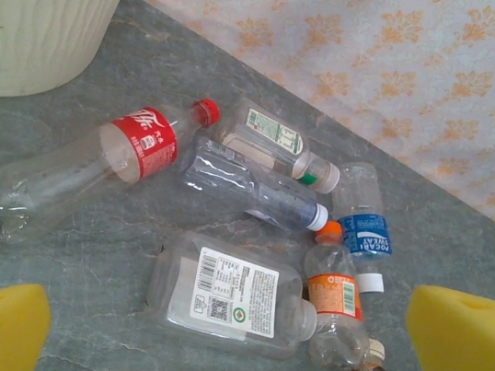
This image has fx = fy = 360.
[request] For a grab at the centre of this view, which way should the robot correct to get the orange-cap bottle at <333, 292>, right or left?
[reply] right
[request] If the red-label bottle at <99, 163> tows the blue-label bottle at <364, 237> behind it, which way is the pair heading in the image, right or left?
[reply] left
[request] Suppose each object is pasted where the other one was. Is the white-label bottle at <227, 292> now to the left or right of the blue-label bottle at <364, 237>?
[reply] right
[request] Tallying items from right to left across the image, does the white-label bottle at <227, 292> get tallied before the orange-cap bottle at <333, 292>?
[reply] no
